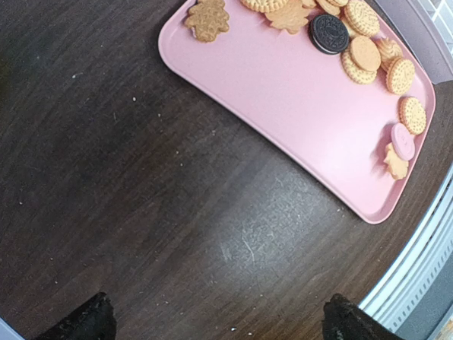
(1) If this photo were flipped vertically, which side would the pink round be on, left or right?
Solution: right
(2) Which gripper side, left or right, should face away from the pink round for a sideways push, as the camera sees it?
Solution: left
